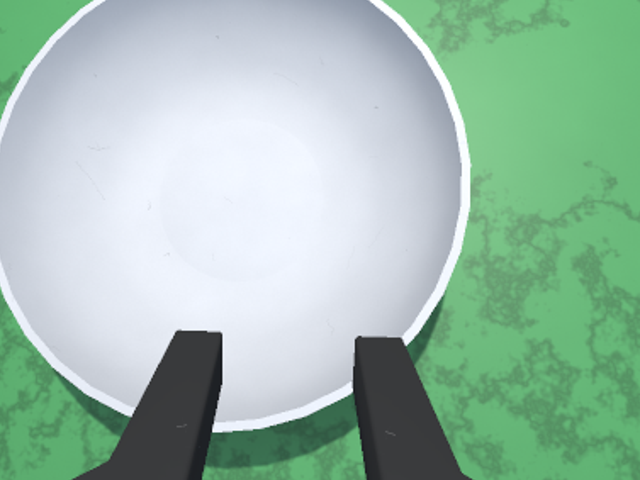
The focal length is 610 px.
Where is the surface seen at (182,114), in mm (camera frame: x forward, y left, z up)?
(261, 60, 55)

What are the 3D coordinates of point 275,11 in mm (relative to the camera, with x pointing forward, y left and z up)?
(242, 18, 93)

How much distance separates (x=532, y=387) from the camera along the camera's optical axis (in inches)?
9.58

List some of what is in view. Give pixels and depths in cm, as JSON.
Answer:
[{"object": "bowl", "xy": [228, 184], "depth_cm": 25.7}]

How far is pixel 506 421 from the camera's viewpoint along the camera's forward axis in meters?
0.242

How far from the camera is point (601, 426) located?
240mm

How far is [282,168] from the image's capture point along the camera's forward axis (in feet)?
0.841

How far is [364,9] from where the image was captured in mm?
224

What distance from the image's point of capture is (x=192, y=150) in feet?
0.852

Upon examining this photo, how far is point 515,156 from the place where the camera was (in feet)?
0.841

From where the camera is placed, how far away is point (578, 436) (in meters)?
0.240
